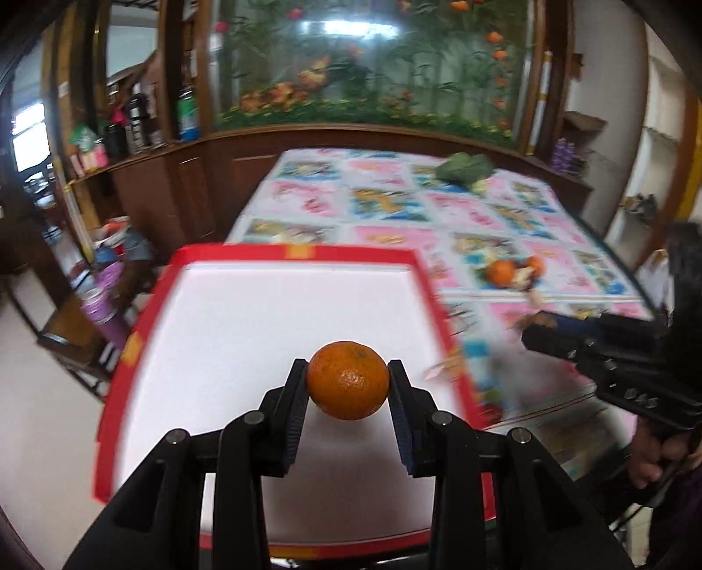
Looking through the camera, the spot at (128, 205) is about 44.1 inches away.
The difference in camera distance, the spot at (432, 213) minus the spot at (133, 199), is -26.7 inches.
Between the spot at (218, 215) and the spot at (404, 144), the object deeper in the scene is the spot at (218, 215).
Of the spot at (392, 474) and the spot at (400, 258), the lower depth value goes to the spot at (392, 474).
